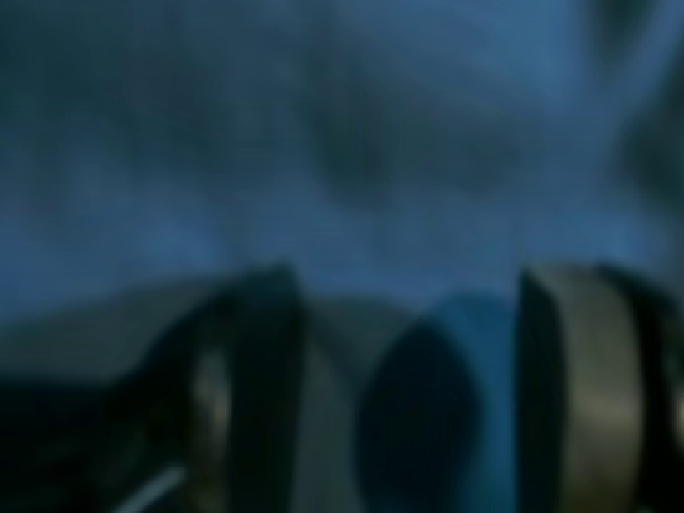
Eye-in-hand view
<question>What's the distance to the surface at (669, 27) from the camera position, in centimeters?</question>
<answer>14.0 centimeters.</answer>
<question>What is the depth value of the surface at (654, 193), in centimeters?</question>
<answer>14.2 centimeters.</answer>
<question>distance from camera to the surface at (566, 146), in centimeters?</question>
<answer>13.8 centimeters.</answer>
